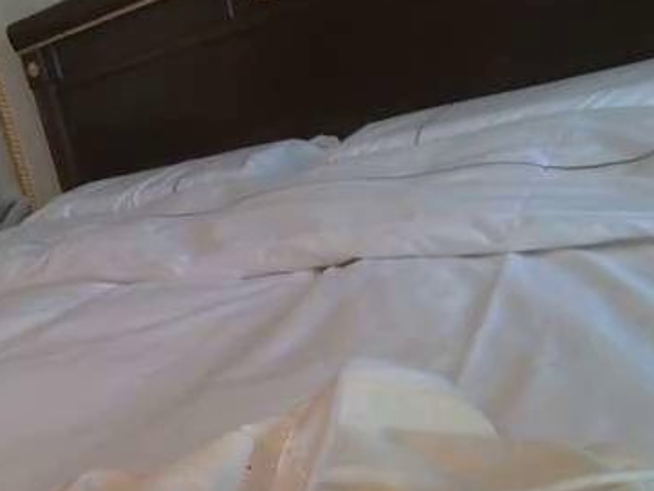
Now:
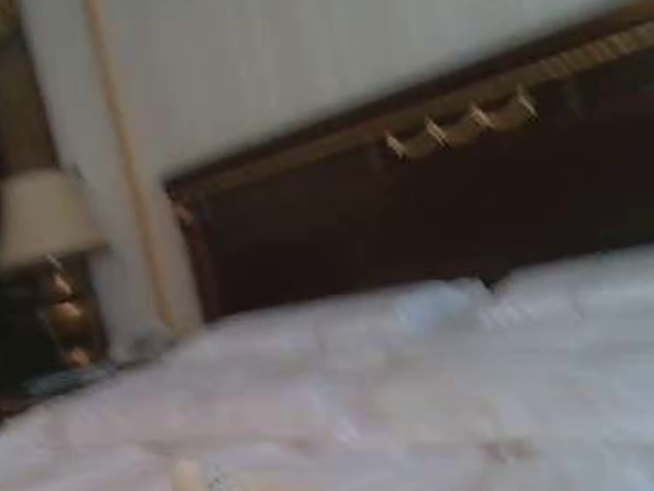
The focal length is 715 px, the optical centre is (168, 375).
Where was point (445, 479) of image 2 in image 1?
[270, 295]
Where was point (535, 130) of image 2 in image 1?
out of view
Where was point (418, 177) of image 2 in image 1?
[272, 25]
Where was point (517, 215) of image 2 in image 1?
[368, 65]
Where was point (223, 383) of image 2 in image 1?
[67, 235]
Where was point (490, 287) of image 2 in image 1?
[342, 139]
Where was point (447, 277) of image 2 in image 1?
[304, 137]
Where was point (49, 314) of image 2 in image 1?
out of view
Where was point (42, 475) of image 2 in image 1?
out of view
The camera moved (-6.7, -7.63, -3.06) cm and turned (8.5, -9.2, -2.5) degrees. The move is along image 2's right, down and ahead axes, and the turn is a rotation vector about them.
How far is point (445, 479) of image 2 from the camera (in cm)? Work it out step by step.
Same point in image 1: (270, 295)
Lens distortion: small
Corrected for the turn = (270, 295) rotated by (-8.5, 9.2, 2.5) degrees = (391, 408)
Disparity in y = 408 - 479 = -71 px
Pixels from centre = 408 - 375 = 33 px
Depth = (focal length * move down - pixels from centre * move ahead) / disparity = (715 * (-7.63) - 33 * (-3.06)) / (-71) = (-5455.45 - (-100.98)) / (-71) = -5354.47 / (-71) = 75.4 cm
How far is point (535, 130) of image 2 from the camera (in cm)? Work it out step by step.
Same point in image 1: out of view, so can't triangulate
Estimated depth ~ 162.2 cm
